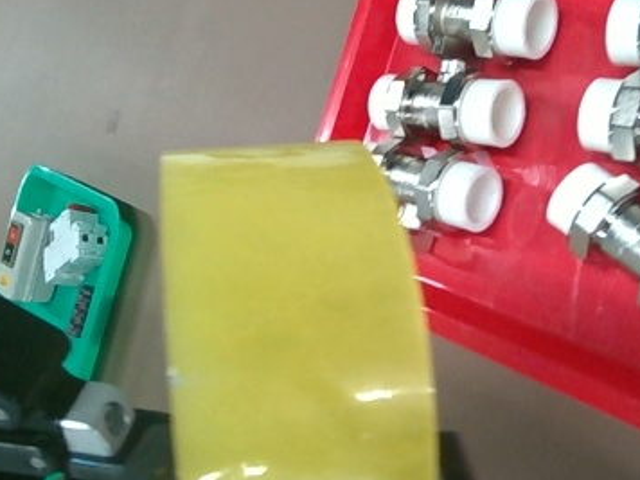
### Is the spot at (398, 2) set back farther from the camera than the spot at (81, 117)?
No

### In terms of distance to the camera, which is greater: the spot at (542, 435) or the spot at (261, 99)?
The spot at (261, 99)

### In this image, is the tape located at (297, 373) over 5.5 cm away from the camera?
Yes

